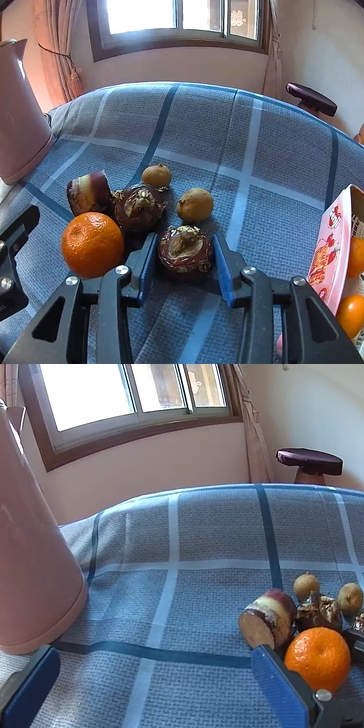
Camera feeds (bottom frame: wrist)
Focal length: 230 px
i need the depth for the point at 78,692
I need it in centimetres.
12.6
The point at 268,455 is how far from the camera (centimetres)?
211.3
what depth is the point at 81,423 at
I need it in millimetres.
941
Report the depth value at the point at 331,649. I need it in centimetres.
10.6
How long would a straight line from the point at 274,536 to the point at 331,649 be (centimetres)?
14.6
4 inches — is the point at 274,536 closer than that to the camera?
no
